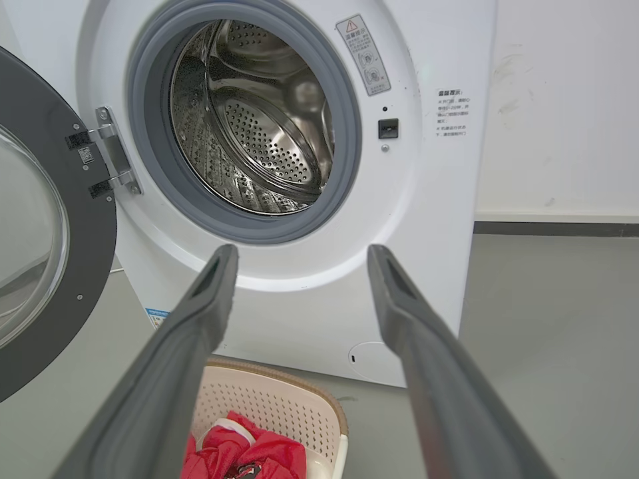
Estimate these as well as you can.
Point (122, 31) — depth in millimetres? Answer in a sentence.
The depth at point (122, 31) is 392 mm.
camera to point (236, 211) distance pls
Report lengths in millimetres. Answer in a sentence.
Point (236, 211) sits 558 mm from the camera.
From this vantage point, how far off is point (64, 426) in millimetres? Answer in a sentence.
Point (64, 426) appears at a camera distance of 616 mm.
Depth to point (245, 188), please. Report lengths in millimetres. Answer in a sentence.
The distance between the lens and point (245, 188) is 722 mm.
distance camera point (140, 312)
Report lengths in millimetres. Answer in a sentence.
The estimated depth of point (140, 312) from the camera is 889 mm.
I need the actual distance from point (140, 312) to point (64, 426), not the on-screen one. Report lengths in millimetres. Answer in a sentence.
Point (140, 312) and point (64, 426) sit about 325 mm from each other.
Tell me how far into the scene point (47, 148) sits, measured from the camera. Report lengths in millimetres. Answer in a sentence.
Along the camera's viewing axis, point (47, 148) is 397 mm out.
